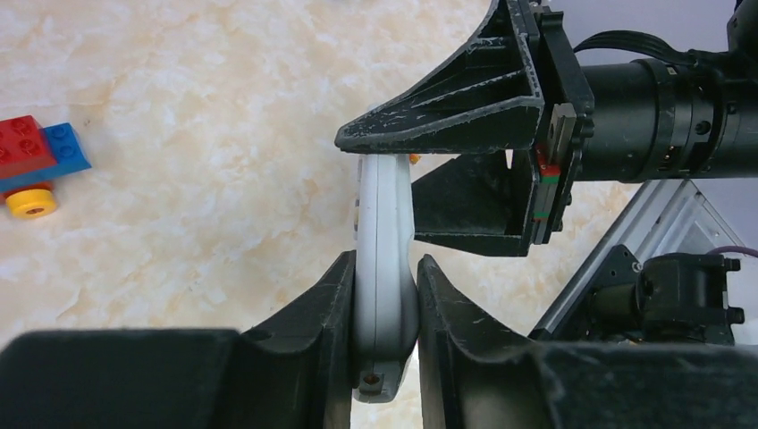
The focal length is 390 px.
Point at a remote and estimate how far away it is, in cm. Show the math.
Position in the image: (384, 224)
Edges: (386, 155), (386, 401)
Apparent span = 401 - 155 = 246 px
Actual span ≈ 9.1 cm
Distance from the camera = focal length · actual span / apparent span = 390 · 9.1 / 246 = 14.4 cm
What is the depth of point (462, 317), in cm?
8.5
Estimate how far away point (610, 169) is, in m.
0.18
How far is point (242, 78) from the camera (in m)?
0.40
